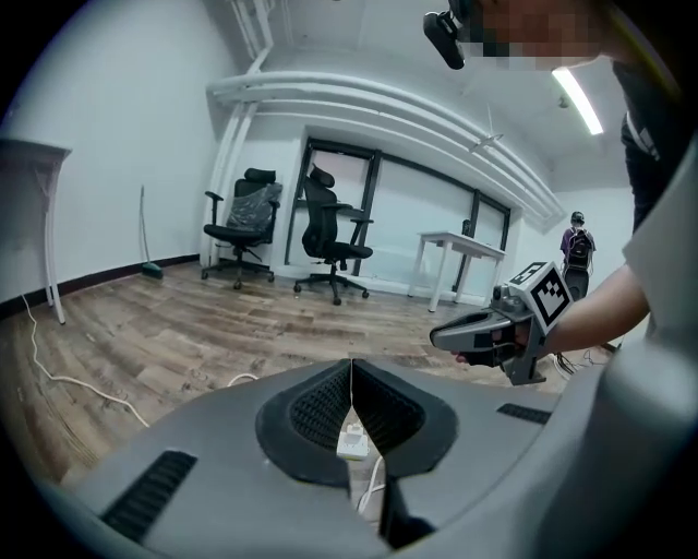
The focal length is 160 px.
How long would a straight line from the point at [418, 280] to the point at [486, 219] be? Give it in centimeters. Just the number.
172
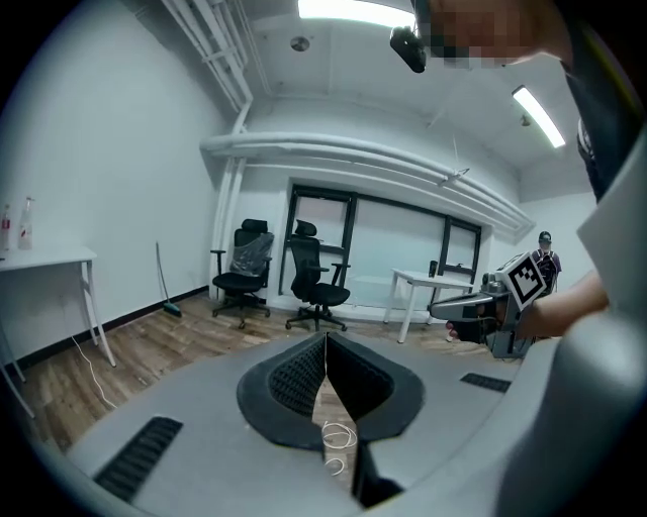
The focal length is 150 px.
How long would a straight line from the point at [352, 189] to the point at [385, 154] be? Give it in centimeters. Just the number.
78
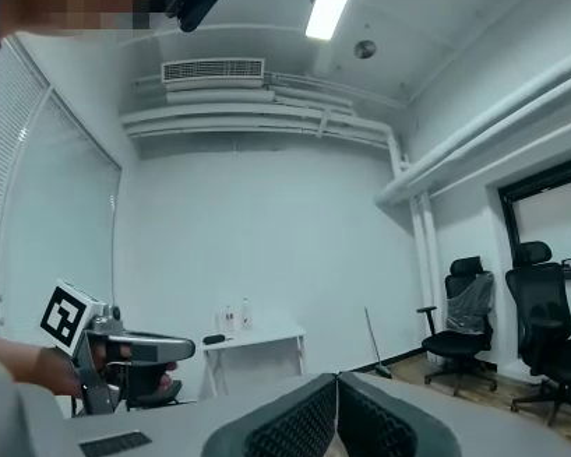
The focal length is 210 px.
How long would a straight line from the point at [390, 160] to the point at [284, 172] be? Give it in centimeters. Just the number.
157
